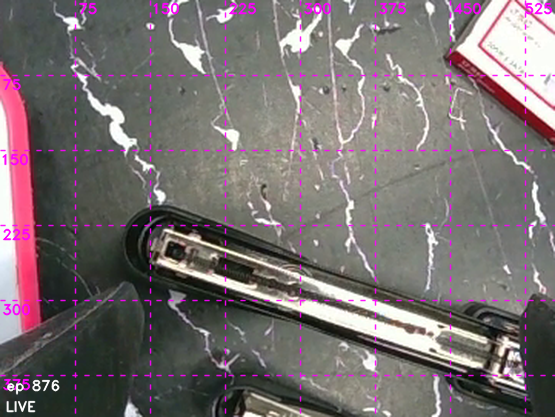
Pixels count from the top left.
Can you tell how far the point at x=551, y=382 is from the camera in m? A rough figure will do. 0.12
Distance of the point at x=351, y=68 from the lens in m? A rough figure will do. 0.27
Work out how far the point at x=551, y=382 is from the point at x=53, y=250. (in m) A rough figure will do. 0.19
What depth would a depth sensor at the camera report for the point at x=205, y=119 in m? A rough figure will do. 0.26
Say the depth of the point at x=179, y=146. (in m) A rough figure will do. 0.26
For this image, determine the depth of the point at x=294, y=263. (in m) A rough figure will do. 0.24
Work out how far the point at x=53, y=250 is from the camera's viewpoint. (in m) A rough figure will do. 0.25
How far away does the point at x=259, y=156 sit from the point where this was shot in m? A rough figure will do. 0.26
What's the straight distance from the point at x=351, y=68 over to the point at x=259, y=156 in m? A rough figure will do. 0.05
